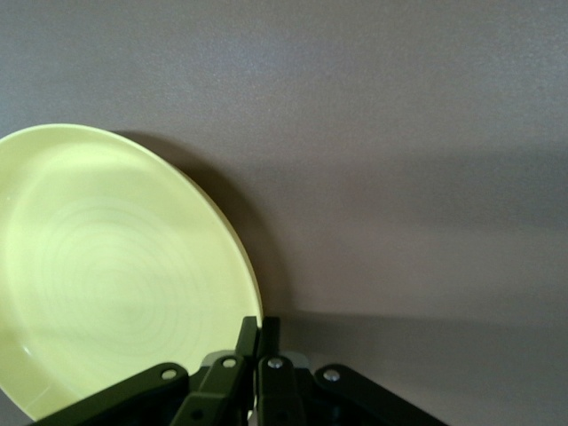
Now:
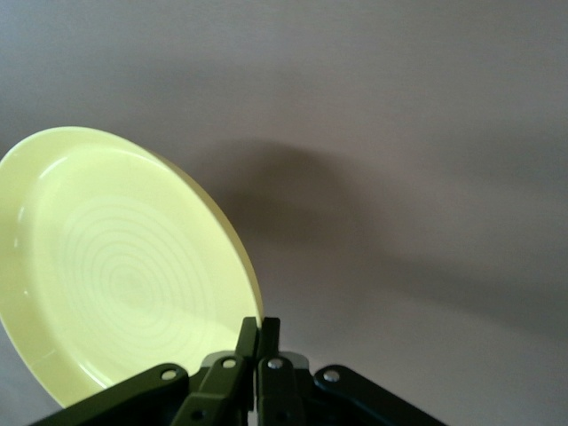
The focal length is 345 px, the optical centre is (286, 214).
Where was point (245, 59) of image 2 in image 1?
out of view
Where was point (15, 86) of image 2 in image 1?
out of view
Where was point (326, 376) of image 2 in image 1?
on the gripper
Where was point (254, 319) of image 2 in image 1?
on the gripper
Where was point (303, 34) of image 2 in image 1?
out of view
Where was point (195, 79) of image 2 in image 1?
out of view
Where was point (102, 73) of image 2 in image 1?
out of view
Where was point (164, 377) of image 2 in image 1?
on the gripper
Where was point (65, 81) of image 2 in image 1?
out of view
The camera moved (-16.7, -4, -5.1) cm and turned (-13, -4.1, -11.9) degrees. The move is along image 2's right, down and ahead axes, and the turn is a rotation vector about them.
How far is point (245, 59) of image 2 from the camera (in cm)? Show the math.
In image 1: out of view, so can't triangulate
Estimated depth ≈ 23.8 cm
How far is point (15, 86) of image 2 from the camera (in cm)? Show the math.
In image 1: out of view, so can't triangulate
Estimated depth ≈ 33.0 cm
